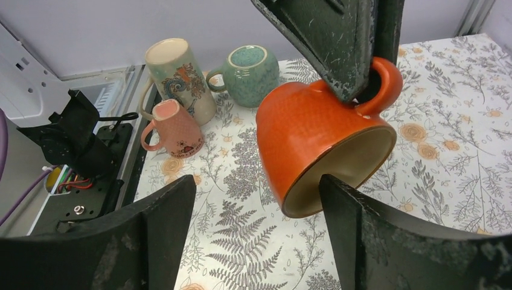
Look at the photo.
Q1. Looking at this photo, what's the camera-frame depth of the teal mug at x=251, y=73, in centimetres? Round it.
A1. 45

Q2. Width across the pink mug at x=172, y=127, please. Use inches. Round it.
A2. 4

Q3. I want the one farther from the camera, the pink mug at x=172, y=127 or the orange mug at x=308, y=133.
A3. pink mug

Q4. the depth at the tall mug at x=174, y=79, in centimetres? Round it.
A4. 42

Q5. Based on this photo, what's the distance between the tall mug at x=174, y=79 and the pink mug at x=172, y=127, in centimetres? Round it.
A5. 8

